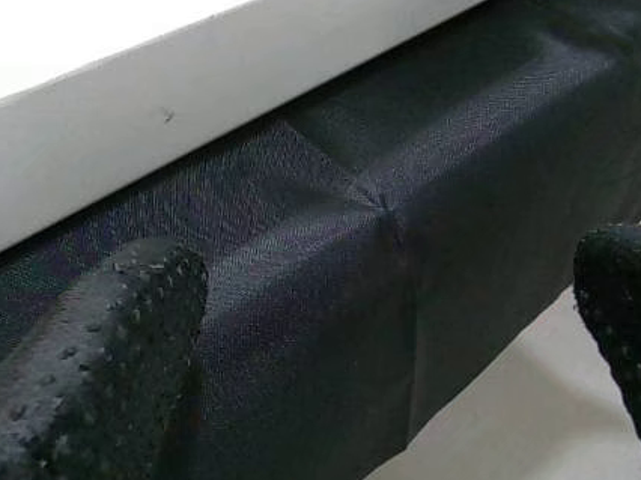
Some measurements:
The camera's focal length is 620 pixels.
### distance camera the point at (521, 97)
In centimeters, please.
17.2

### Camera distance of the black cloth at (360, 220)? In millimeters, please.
142

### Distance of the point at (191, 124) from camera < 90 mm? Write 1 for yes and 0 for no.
0

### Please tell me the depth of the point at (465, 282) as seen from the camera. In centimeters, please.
16.9

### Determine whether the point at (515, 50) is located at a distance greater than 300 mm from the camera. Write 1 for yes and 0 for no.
0

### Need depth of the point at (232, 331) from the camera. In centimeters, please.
12.5

